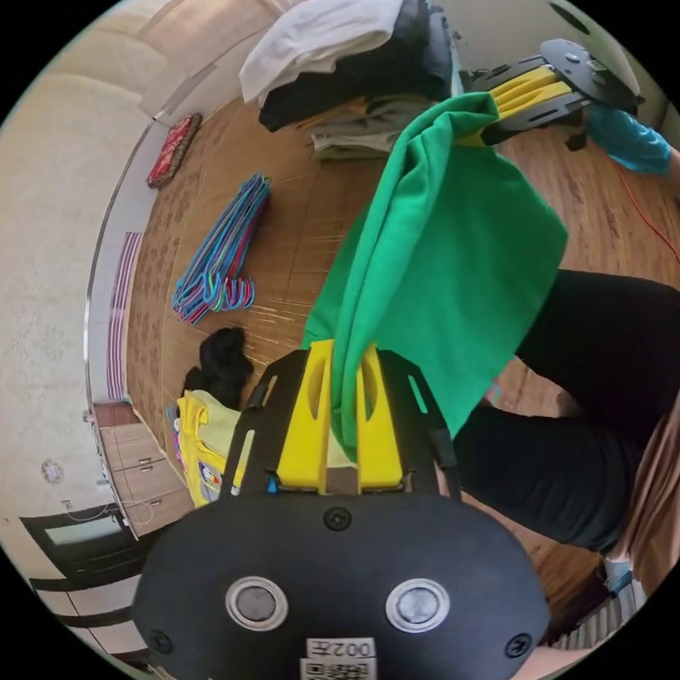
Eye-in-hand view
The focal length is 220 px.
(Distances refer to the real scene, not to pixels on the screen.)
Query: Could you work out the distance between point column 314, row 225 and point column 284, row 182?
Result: I'd say 22.7 cm.
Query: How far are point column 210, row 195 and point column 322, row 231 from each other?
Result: About 73.3 cm, straight-line.
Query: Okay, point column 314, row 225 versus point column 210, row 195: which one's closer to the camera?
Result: It looks like point column 314, row 225 is nearer.
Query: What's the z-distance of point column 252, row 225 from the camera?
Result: About 56.4 cm.
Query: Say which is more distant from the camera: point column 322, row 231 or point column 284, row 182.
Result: Point column 284, row 182 is further away.
